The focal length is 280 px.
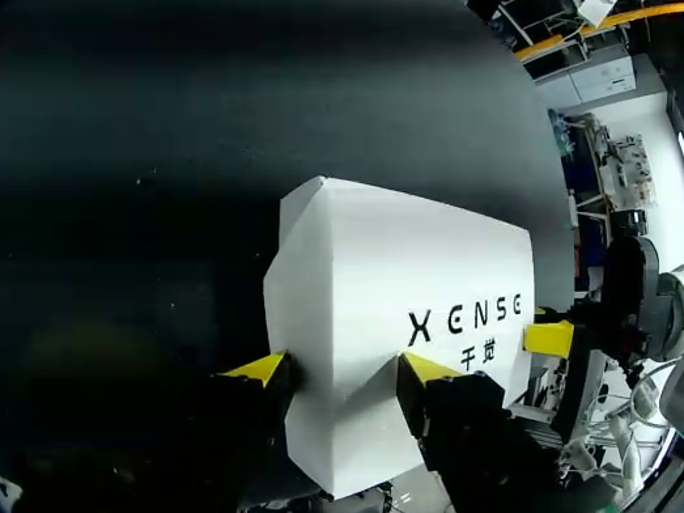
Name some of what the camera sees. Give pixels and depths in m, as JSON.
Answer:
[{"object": "box", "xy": [410, 276], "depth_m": 0.117}]

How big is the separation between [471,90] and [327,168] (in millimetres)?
241

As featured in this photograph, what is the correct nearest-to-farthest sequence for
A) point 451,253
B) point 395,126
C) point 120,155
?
point 120,155 < point 451,253 < point 395,126

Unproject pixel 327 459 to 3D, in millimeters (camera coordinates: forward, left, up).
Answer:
(94, 6, -86)

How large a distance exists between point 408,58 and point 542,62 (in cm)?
389.6

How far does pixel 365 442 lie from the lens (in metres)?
0.099

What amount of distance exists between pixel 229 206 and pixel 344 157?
0.072m

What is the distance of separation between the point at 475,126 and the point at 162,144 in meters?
0.278

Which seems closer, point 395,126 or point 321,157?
point 321,157

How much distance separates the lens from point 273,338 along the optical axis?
11.8 centimetres

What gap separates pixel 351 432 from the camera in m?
0.097

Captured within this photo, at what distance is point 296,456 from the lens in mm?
110

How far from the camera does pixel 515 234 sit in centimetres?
17.9

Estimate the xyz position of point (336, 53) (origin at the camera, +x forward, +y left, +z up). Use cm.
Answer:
(15.7, 0.4, 14.3)

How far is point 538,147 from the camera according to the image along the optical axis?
381mm

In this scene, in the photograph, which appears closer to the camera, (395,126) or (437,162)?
(395,126)

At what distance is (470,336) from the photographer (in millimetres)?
139

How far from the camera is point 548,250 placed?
13.59 inches
